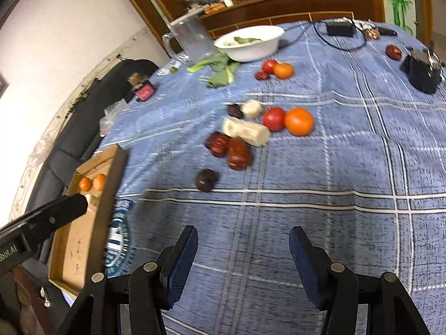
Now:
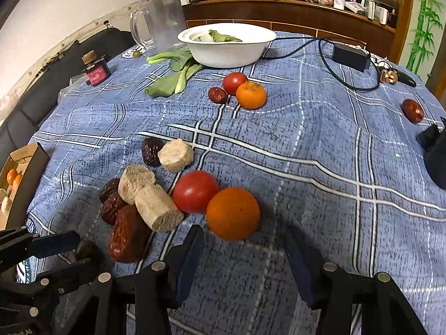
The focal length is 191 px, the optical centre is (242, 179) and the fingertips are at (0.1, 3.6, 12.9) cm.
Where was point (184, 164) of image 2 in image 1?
[259, 111]
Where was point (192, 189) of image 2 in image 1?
[272, 116]
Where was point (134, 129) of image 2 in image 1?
[209, 108]
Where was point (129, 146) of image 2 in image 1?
[216, 113]
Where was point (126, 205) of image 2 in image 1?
[231, 138]
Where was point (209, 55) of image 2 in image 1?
[242, 54]
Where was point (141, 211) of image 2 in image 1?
[247, 133]
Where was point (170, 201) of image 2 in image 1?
[262, 124]
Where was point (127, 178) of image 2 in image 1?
[230, 121]
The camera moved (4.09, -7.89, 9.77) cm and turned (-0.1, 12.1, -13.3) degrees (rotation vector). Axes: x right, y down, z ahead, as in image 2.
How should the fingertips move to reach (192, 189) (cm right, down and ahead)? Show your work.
In image 1: (272, 116)
Lens distortion: too large to triangulate
Estimated depth: about 12.2 cm
Right of the camera = (x - centre x) * depth / focal length = (192 - 242) * 12.2 / 191 = -3.2 cm
Down from the camera = (y - centre y) * depth / focal length = (189 - 179) * 12.2 / 191 = 0.6 cm
Offset = (right, down, depth) - fingertips = (-3.2, 0.6, 12.2) - (0.1, 3.6, 12.9) = (-3.3, -3.0, -0.7) cm
Between the fingers? no
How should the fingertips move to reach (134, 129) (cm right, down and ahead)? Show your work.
In image 1: (209, 108)
Lens distortion: too large to triangulate
Estimated depth: about 19.8 cm
Right of the camera: about -13.0 cm
Down from the camera: about -6.1 cm
Offset = (right, down, depth) - fingertips = (-13.0, -6.1, 19.8) - (0.1, 3.6, 12.9) = (-13.1, -9.7, 6.9) cm
Between the fingers? no
